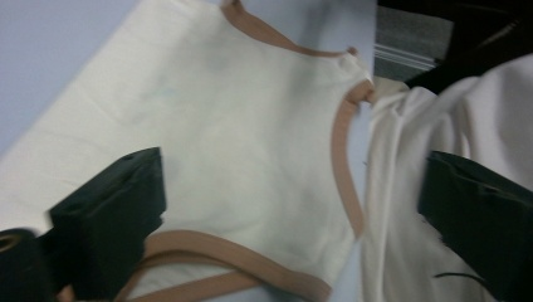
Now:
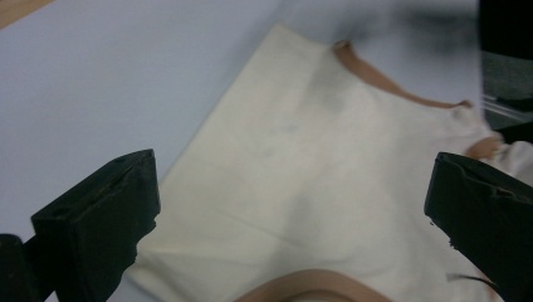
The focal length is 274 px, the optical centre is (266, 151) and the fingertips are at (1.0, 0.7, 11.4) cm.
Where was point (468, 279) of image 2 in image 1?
[335, 221]
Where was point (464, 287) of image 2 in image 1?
[331, 227]
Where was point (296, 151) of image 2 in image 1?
[168, 114]
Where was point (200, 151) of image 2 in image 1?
[53, 123]
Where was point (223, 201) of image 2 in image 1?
[77, 174]
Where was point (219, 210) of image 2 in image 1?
[71, 183]
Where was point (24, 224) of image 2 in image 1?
out of view
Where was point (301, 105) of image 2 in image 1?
[179, 66]
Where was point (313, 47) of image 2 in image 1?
[197, 6]
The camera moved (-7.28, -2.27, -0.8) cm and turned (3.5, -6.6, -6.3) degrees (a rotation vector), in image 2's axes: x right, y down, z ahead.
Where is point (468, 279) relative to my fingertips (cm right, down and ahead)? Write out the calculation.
Match in image 1: (335, 221)
Lens distortion: small
With the camera's turn undone = (335, 221) rotated by (-3.5, 6.6, 6.3) degrees = (362, 251)
Parallax in x = 362 - 468 = -106 px
Pixels from centre = 362 - 266 = 96 px
Depth = (focal length · move right - pixels from centre · move ahead) / parallax = (274 · (-7.28) - 96 · (-0.8)) / (-106) = (-1994.72 - (-76.8)) / (-106) = -1917.92 / (-106) = 18.1 cm
Right of the camera ≈ 13.5 cm
Down from the camera ≈ 8.6 cm
Offset = (right, down, depth) - fingertips = (13.5, 8.6, 18.1) - (1.0, 0.7, 11.4) = (12.5, 7.9, 6.7) cm
Between the fingers? no
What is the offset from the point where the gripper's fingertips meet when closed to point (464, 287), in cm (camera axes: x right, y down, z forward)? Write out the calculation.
Match in image 1: (331, 227)
Lens distortion: small
With the camera's turn undone = (331, 227) rotated by (-3.5, 6.6, 6.3) degrees = (357, 257)
Parallax in x = 357 - 464 = -107 px
Pixels from centre = 357 - 266 = 91 px
Depth = (focal length · move right - pixels from centre · move ahead) / parallax = (274 · (-7.28) - 91 · (-0.8)) / (-107) = (-1994.72 - (-72.8)) / (-107) = -1921.92 / (-107) = 18.0 cm
Right of the camera ≈ 13.2 cm
Down from the camera ≈ 9.1 cm
Offset = (right, down, depth) - fingertips = (13.2, 9.1, 18.0) - (1.0, 0.7, 11.4) = (12.2, 8.4, 6.6) cm
Between the fingers? no
